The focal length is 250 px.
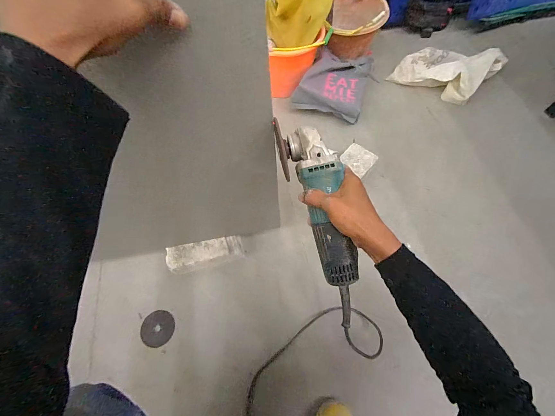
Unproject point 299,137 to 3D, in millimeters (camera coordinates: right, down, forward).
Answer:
(32, -104, 376)

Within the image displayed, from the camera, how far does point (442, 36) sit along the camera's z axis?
1145 mm

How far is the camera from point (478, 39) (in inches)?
44.05

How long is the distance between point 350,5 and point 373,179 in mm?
755

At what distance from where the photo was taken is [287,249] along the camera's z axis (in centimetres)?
76.0

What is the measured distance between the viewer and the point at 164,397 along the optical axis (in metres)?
0.598

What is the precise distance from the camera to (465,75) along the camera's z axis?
0.896 m

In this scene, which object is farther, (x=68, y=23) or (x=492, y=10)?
(x=492, y=10)

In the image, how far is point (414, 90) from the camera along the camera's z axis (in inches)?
39.99

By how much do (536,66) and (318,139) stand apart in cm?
130.0

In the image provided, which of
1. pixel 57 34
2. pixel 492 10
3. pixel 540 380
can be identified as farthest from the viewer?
pixel 492 10

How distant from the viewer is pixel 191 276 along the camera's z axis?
0.723 meters

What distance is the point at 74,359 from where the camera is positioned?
645 millimetres

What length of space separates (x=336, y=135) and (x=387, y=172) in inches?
8.59

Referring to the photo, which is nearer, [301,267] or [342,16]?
[301,267]

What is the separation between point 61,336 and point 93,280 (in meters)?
0.572

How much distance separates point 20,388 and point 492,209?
1.037 metres

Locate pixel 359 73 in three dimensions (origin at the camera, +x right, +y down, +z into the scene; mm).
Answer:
(307, -503, 957)

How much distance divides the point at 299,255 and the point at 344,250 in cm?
38.0

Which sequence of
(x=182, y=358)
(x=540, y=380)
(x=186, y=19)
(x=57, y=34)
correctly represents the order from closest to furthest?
(x=57, y=34), (x=186, y=19), (x=182, y=358), (x=540, y=380)

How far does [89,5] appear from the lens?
0.578ft

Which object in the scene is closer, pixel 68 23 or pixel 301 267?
pixel 68 23

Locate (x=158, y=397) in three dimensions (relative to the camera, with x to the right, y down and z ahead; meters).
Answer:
(-0.277, 0.443, 0.595)
